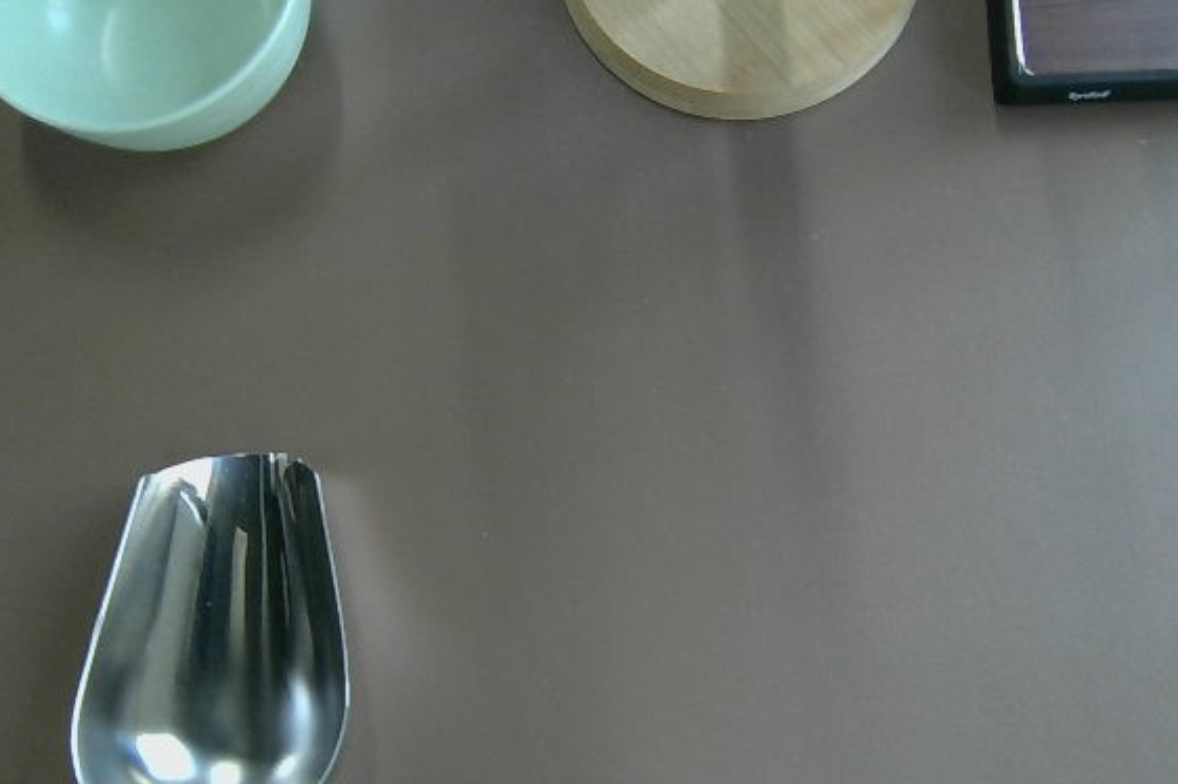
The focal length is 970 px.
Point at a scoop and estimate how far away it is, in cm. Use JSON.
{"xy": [210, 707], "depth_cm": 35.2}
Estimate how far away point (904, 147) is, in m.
0.386
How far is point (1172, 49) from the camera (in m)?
0.373
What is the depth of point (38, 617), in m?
0.382
